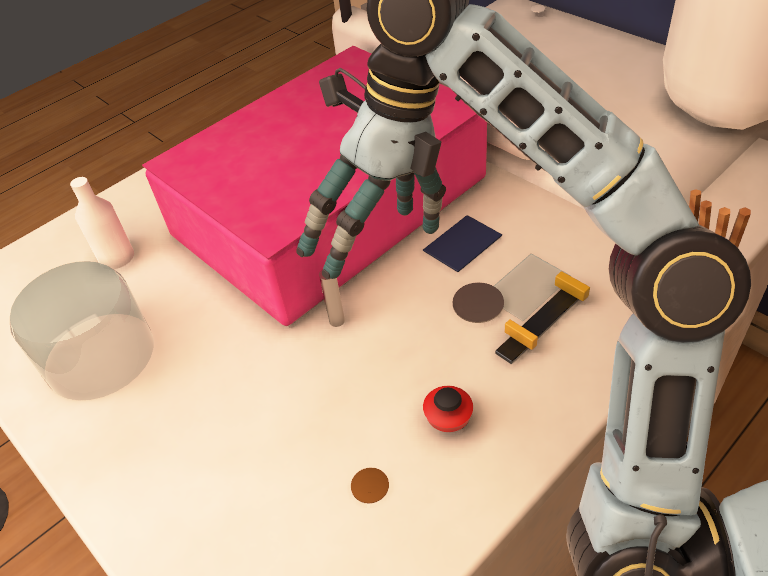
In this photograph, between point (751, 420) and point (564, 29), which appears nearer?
point (564, 29)

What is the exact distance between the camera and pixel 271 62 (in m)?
3.57

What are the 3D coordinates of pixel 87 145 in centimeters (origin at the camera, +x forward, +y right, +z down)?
(320.8, -132.8, -63.8)

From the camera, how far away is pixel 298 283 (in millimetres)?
1215

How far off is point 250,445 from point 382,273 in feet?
1.34

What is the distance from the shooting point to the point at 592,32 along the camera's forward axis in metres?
1.74

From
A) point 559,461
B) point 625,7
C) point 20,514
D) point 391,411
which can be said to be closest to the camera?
point 559,461

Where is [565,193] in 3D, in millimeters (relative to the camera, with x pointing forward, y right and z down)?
(1429, 362, -188)

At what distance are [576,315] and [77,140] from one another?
2745 mm

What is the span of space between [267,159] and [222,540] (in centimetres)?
66.2

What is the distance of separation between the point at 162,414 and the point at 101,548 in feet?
0.73

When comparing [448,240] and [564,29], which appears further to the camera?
[564,29]

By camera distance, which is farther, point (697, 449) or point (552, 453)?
point (552, 453)

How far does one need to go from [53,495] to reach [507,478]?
26.70 inches

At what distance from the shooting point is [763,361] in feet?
6.96

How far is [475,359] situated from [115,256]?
2.370ft

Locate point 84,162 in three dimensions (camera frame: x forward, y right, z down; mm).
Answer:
(3120, -1305, -547)

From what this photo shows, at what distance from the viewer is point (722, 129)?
1464mm

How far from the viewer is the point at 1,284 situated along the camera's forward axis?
140.2 centimetres

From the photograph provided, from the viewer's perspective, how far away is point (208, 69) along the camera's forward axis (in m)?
3.58

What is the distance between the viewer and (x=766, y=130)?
4.993ft

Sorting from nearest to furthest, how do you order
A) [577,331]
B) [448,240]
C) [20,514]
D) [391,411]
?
[391,411], [577,331], [448,240], [20,514]

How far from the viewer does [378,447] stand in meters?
1.08
